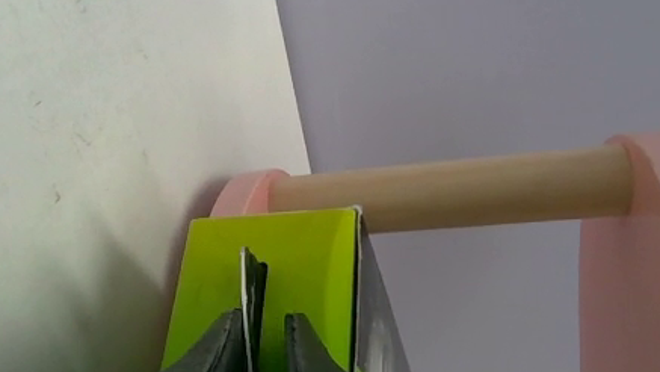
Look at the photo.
### Before grasping the wooden post near (458, 186), does the gripper need to go left? Answer yes or no.
No

### How far are the pincers' tips from the pack near (298, 300)? Answer in inches. Reply in plain English.
Distance from the claw tips to the pack near (298, 300) is estimated at 0.9 in.

### How far ahead of your fingertips is the wooden post near (458, 186), counting only the way the gripper faces? Answer in inches. Reply in plain English.
The remaining forward travel before the fingers are even with the wooden post near (458, 186) is 3.9 in.

